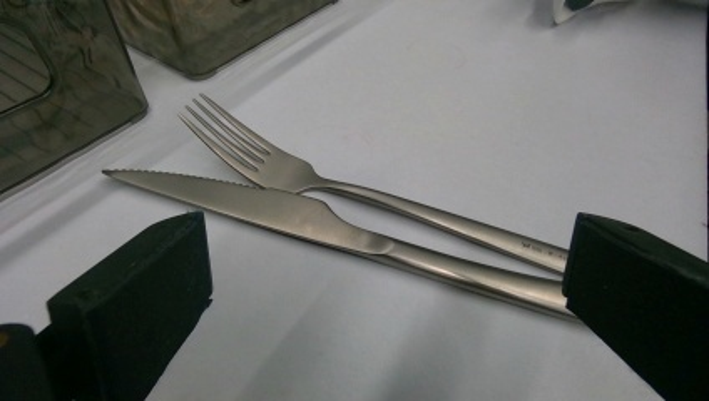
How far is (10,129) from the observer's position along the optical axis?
5.55 inches

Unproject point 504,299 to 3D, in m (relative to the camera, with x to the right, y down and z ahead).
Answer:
(0.057, 0.038, 0.139)

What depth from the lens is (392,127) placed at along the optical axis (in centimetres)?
19.9

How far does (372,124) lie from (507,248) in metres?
0.095

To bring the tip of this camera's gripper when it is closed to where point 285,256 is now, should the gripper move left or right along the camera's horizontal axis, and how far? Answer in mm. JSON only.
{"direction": "left", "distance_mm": 37}

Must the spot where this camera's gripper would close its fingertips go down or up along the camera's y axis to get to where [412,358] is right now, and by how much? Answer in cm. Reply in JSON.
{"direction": "down", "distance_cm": 4.7}

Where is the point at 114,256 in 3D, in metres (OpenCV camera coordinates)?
(-0.044, 0.010, 0.067)

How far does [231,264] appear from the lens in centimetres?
14.1

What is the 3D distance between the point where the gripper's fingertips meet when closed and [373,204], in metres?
0.051

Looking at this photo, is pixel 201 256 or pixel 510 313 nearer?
pixel 201 256

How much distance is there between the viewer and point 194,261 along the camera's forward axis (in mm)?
79

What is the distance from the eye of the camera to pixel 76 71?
0.495 ft

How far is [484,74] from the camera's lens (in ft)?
0.787

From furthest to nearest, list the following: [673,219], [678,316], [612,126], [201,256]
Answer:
1. [612,126]
2. [673,219]
3. [201,256]
4. [678,316]

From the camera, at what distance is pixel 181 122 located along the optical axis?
0.616ft

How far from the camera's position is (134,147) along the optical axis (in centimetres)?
17.4

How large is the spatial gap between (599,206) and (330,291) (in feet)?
0.452

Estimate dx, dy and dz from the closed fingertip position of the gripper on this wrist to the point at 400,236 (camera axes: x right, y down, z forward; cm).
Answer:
(1.0, 0.8, 4.2)

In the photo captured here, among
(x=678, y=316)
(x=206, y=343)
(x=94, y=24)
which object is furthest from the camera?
(x=94, y=24)

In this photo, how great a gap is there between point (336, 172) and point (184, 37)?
11.0cm

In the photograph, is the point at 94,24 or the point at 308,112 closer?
the point at 94,24

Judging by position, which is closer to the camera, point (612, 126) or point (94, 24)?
point (94, 24)

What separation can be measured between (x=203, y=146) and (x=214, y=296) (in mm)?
81

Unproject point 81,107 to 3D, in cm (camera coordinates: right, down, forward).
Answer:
(-12.1, -4.1, 16.0)

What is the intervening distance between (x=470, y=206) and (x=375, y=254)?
5.6 cm

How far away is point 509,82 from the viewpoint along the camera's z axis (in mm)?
237

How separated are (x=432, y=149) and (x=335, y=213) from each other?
6.6 cm
